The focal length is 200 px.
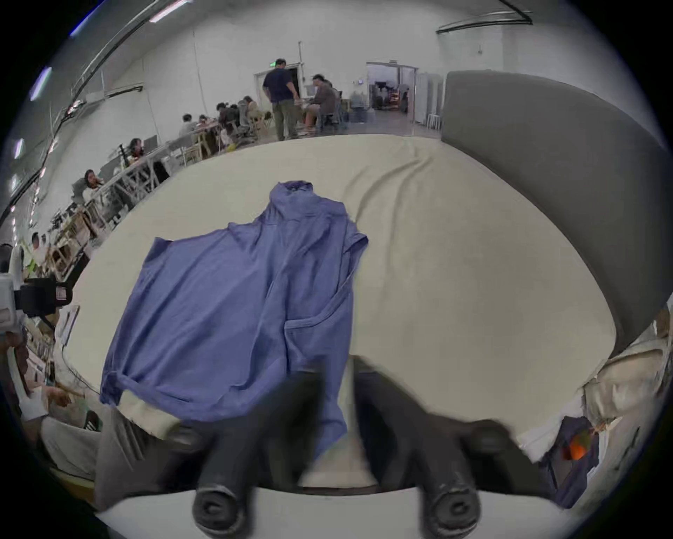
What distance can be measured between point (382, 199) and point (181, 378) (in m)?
0.532

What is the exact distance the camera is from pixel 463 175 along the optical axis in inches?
23.38

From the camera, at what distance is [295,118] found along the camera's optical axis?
115.17 inches

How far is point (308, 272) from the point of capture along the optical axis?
0.294 metres

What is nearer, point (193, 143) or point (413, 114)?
point (193, 143)

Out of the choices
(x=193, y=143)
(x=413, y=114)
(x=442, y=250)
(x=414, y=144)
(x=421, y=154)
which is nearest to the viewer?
(x=442, y=250)

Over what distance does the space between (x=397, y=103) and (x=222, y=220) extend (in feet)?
26.687

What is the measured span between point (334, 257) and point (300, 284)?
6.9cm

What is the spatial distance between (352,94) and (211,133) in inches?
163.92

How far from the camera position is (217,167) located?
0.876 m

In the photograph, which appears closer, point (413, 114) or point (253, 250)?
point (253, 250)

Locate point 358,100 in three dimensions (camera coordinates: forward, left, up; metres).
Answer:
(4.553, -0.649, 5.078)

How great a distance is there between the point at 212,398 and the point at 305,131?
451.6cm

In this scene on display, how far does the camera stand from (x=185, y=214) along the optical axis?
0.526 m

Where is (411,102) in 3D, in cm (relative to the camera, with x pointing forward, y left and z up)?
(495.3, -259.1, 573.9)

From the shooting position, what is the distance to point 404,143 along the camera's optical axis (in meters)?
0.897

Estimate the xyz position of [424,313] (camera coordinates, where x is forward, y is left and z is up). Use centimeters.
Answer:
(25.3, -12.1, -5.9)

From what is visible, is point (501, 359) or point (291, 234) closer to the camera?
point (501, 359)

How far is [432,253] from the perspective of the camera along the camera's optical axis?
33.0cm

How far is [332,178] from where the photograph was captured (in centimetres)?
56.6

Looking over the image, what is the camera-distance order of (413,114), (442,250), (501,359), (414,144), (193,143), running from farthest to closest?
(413,114) > (193,143) > (414,144) > (442,250) > (501,359)

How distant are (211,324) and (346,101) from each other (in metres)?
6.532

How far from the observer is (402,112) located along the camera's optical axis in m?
5.737
